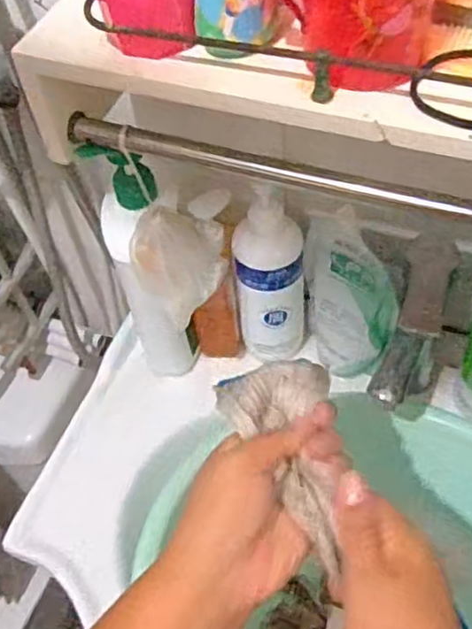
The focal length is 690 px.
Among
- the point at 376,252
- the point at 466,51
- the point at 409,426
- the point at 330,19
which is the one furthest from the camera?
the point at 409,426

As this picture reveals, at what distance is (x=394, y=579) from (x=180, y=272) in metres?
0.29

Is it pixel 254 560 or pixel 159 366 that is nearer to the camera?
pixel 254 560

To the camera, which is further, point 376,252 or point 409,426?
point 409,426

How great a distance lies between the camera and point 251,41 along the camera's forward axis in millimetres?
407

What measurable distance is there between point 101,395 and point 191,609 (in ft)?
1.27

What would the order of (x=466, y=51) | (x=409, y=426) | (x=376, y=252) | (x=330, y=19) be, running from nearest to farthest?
(x=330, y=19), (x=466, y=51), (x=376, y=252), (x=409, y=426)

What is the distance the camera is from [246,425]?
1.389 ft

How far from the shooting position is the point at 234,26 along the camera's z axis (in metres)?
0.40

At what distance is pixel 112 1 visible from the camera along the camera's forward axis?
0.39m

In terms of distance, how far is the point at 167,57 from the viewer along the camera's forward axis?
1.386 ft

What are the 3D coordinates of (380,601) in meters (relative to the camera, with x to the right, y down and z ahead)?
(0.074, 0.144, 0.367)

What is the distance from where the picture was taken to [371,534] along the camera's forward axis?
391 mm

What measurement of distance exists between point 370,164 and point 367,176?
11mm

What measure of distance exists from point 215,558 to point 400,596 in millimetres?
96

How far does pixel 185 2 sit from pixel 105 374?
43.6 cm

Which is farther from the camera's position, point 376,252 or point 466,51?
point 376,252

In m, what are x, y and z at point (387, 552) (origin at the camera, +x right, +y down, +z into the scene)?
(0.080, 0.125, 0.379)

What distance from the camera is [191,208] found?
2.002ft

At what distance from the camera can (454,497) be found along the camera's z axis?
0.66 metres

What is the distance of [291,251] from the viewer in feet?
1.99

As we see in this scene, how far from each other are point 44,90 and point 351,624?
0.38 metres

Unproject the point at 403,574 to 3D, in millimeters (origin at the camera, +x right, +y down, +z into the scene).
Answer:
(87, 133, 370)
